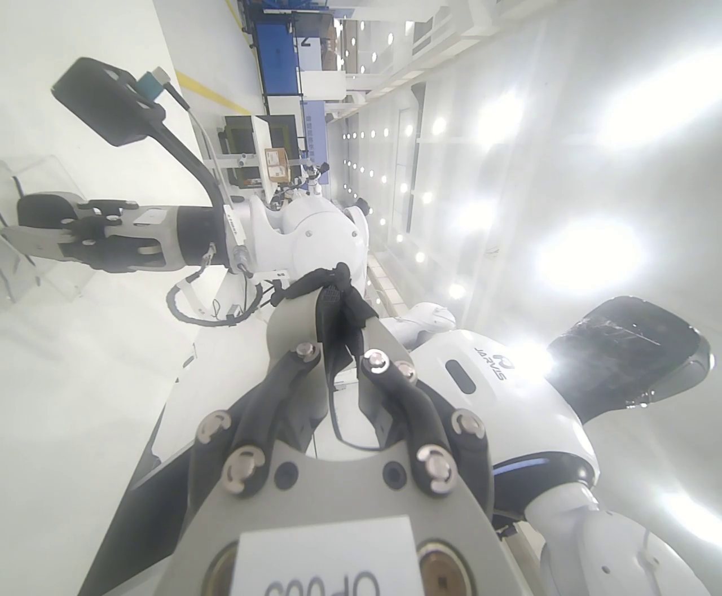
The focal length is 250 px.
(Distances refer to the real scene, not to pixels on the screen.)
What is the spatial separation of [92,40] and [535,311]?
4703 mm

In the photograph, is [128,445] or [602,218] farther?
[602,218]

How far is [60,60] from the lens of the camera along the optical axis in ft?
0.928

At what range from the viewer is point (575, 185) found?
311.6 cm

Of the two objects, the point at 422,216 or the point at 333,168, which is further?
the point at 333,168

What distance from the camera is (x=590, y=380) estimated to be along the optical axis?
0.456m

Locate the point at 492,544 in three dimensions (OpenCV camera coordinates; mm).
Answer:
(30, 51, 51)

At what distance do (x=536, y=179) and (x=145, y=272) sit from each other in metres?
4.594

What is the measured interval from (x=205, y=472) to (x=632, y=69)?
4.501 meters

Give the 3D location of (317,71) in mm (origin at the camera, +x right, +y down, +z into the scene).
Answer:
(-629, -4786, 5384)

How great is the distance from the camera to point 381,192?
6.713 metres

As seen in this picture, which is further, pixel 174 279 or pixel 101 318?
pixel 174 279

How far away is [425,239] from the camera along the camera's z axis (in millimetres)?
5749

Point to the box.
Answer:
(39, 170)

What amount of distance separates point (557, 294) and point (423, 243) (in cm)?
284.7

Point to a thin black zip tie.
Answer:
(333, 414)

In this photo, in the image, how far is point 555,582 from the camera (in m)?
0.307

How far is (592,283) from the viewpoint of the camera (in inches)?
122.10

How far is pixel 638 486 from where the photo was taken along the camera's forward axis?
2.455 meters
